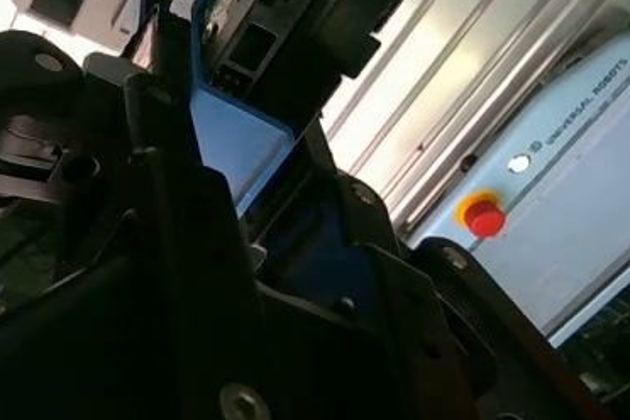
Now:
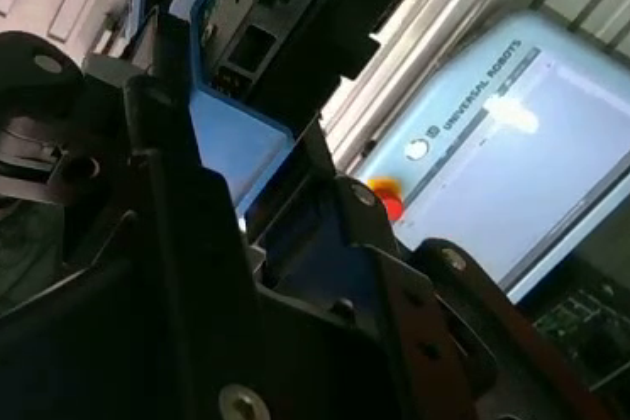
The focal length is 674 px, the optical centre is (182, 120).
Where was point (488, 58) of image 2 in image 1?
[594, 76]
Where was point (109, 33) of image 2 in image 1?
hidden
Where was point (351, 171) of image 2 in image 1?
[446, 183]
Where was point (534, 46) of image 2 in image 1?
out of view
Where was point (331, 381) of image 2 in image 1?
on the gripper
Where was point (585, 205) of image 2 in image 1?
out of view
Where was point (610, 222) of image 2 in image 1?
out of view
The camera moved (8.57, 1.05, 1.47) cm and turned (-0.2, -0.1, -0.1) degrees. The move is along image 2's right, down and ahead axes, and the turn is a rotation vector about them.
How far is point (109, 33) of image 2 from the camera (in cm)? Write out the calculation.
Same point in image 1: hidden, so can't triangulate
Depth ≈ 44.6 cm
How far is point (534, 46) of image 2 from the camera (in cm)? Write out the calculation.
Same point in image 1: out of view, so can't triangulate
Depth ≈ 46.5 cm
